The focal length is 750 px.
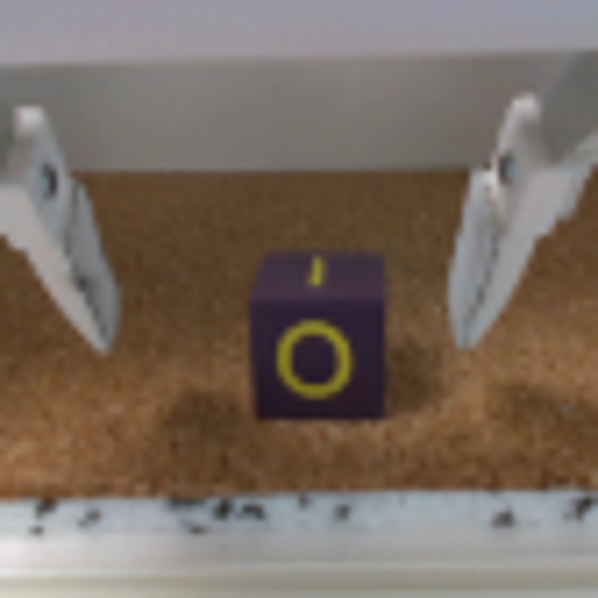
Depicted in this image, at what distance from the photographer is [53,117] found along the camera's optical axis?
1.458ft

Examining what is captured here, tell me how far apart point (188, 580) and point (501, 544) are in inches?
2.85

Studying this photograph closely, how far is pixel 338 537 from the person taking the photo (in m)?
0.178

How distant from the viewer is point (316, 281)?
196 millimetres

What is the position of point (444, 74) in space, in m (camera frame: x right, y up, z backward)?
(0.084, 0.137, -0.455)

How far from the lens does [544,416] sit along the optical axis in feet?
0.662

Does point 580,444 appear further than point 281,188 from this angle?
No

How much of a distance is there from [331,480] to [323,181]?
276 mm

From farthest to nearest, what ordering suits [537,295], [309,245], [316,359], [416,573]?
[309,245] → [537,295] → [316,359] → [416,573]

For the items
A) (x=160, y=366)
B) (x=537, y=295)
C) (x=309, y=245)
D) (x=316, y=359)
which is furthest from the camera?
(x=309, y=245)

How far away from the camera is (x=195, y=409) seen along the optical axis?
20.6 cm

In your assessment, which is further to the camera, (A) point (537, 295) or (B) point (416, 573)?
(A) point (537, 295)

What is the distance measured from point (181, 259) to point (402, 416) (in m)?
0.145

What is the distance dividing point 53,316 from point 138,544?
4.38 inches

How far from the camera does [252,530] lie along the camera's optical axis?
7.10 inches

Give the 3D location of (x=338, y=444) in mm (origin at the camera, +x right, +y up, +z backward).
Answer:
(8, -37, -190)

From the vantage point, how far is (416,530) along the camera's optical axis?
0.180 metres

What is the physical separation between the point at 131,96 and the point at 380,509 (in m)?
0.338

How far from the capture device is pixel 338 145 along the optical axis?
467mm

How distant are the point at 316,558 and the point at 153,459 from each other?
0.047m

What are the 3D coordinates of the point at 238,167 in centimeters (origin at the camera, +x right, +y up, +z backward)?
(-4.2, 8.3, -46.7)

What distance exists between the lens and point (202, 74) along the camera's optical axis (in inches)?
17.46

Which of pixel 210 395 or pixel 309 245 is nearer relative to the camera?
pixel 210 395
